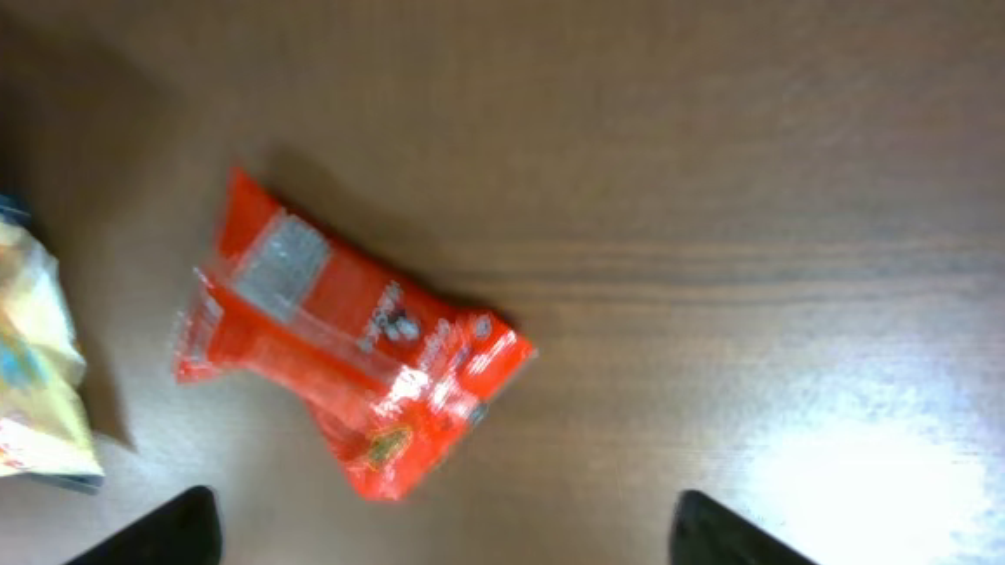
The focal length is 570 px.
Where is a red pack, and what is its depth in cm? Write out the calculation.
Location: (397, 362)
Endpoints: (200, 275), (468, 427)
Apparent size = √((468 − 200)² + (427 − 275)²) = 308 px
Physical size ≈ 15.4 cm
Depth = focal length × physical size / apparent size = 570 × 15.4 / 308 = 28.5 cm
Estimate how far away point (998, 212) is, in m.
0.223
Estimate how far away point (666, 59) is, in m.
0.234
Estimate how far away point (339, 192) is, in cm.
28.3
